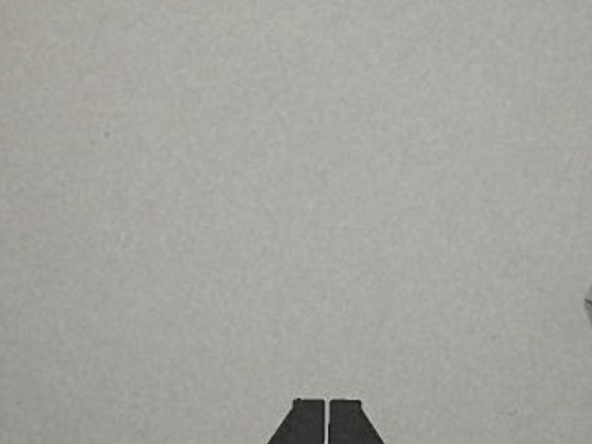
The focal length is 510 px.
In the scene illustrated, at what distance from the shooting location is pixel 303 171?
20.4 cm

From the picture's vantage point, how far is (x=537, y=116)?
19.1 centimetres

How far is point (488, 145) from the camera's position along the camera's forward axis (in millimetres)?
194

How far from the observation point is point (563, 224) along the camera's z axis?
0.186 metres

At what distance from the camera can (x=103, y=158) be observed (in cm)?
21.9

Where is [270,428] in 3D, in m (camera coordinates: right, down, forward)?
(-0.011, 0.085, 0.199)

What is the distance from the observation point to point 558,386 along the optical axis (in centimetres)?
18.2

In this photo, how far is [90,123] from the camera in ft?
0.727

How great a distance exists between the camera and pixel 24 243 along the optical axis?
0.731 ft

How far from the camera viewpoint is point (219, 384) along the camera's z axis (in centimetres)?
20.3
